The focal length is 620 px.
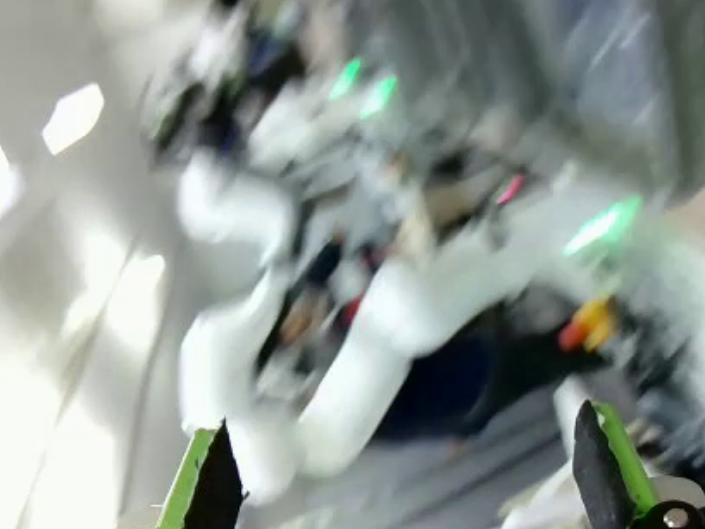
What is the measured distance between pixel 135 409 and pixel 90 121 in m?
2.50

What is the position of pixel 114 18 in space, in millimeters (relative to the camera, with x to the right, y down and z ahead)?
(-2380, -2431, 5615)

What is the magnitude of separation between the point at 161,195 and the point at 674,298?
5.64 m

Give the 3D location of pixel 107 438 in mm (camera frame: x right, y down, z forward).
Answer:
(-1296, 912, 3063)

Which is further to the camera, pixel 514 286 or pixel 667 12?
pixel 514 286

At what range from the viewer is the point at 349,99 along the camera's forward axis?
7.904ft

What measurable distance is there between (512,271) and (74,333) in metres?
2.90

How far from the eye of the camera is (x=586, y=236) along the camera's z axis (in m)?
0.92

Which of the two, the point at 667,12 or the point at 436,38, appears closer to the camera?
the point at 667,12

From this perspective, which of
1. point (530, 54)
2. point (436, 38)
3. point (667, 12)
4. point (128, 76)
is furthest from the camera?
point (128, 76)

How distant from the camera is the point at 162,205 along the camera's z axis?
5.86m

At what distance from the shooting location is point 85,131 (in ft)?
15.00

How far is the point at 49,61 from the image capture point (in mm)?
4259

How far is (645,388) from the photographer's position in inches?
39.35

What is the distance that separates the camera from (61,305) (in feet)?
10.44

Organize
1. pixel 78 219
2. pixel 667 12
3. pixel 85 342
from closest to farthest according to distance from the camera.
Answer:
pixel 667 12
pixel 85 342
pixel 78 219

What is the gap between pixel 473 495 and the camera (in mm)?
3566

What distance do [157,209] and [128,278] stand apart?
1489mm

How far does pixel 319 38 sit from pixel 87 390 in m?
2.12

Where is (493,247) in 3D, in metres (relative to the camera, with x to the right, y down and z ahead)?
(0.214, -0.026, 0.936)

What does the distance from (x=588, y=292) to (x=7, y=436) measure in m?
2.29

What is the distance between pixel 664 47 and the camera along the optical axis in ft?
1.07

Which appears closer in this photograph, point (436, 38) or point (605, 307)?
point (436, 38)
